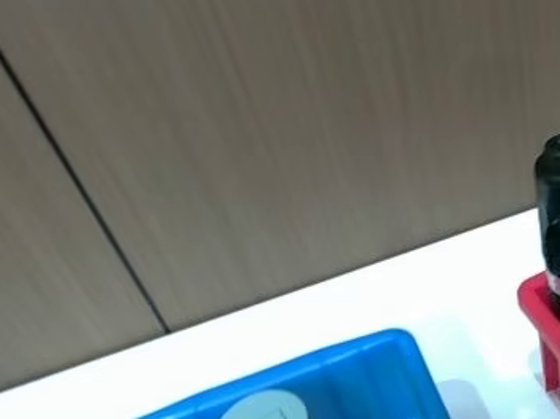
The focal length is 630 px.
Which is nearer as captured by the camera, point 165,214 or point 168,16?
point 168,16

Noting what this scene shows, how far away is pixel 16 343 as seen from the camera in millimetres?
520

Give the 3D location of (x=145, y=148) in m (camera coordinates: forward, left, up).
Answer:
(0.457, 0.091, 0.041)

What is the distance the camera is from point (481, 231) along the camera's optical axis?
0.511m

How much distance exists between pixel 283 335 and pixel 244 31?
8.73 inches

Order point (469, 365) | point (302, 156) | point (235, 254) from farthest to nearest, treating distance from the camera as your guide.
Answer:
point (235, 254) → point (302, 156) → point (469, 365)

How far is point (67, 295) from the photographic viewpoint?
19.85 inches

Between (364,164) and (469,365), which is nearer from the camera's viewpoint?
(469,365)

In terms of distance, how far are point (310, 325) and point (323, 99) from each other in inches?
6.69

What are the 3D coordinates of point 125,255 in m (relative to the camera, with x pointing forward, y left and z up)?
(0.496, 0.117, -0.036)

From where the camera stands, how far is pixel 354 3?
425mm

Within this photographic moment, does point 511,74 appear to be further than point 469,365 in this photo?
Yes

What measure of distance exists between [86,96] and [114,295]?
0.159 metres

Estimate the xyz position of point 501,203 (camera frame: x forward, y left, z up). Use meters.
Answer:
(0.510, -0.185, 0.006)

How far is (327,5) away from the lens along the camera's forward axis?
0.424 metres

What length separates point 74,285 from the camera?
0.501 metres

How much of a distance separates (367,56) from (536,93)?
13.7 cm

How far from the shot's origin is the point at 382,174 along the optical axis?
48.6cm

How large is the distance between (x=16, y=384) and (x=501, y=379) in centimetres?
39.5

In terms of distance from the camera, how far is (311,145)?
1.536ft

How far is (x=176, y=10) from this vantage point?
417mm

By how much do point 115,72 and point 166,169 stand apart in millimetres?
74

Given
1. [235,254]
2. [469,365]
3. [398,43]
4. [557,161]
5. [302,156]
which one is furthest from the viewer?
[235,254]
